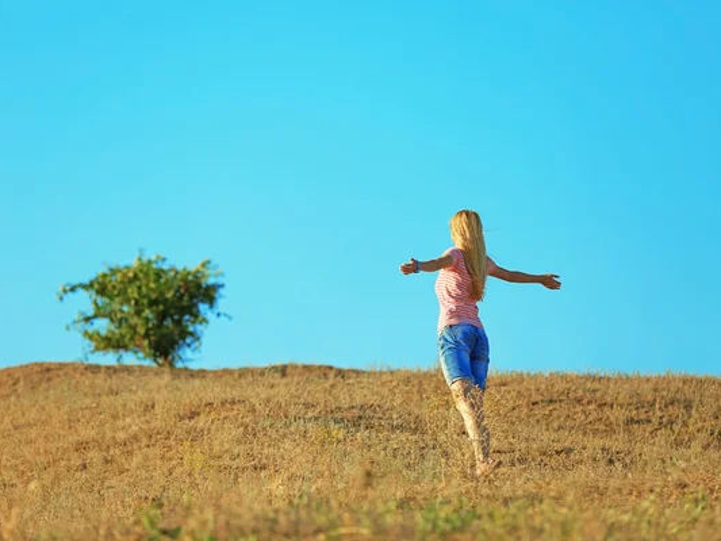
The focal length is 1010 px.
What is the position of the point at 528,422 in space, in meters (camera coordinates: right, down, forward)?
(2.67, 2.43, 16.08)

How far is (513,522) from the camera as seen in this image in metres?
6.27

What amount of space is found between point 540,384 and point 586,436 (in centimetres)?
331

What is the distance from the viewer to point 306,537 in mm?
5815

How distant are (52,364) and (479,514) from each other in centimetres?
2193

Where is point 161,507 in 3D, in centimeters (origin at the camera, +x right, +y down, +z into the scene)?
(-165, 197, 835)

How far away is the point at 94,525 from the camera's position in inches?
310

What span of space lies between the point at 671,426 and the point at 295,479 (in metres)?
7.30

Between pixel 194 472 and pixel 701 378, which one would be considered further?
pixel 701 378

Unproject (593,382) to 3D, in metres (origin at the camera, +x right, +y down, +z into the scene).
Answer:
(4.41, 2.11, 19.11)

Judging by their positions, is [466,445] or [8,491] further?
[8,491]

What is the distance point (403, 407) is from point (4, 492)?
6.45 metres

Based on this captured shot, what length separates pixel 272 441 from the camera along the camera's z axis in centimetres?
1412

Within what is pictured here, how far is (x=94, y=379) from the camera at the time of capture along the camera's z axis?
79.7ft

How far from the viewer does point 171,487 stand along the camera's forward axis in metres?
12.0

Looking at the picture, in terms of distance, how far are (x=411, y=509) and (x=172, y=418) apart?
939cm

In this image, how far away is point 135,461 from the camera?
14.2 m

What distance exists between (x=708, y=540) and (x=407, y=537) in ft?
6.70

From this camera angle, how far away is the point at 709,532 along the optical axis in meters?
6.55

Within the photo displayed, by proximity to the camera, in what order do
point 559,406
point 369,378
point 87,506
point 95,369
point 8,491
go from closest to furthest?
1. point 87,506
2. point 8,491
3. point 559,406
4. point 369,378
5. point 95,369

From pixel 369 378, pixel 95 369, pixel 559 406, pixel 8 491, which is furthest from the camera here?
pixel 95 369

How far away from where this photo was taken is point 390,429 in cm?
1500

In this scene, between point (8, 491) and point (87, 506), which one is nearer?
point (87, 506)
